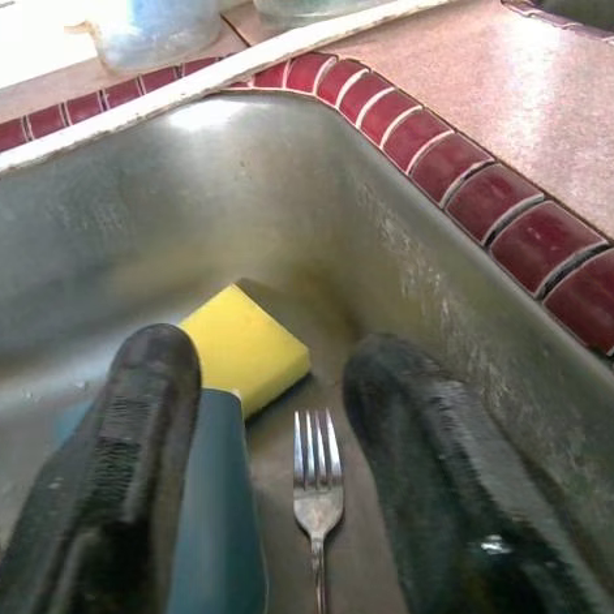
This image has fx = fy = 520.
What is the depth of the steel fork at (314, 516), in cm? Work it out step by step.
True size ≈ 2.1 cm
Endpoints: (295, 516), (342, 516)
Size in the image = 342 − 295 = 47 px
Distance from the camera = focal length × true size ÷ size in the image = 520 × 2.1 ÷ 47 = 23.2 cm
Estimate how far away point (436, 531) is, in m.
0.065
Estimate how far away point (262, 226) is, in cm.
27.4
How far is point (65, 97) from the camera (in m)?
0.259
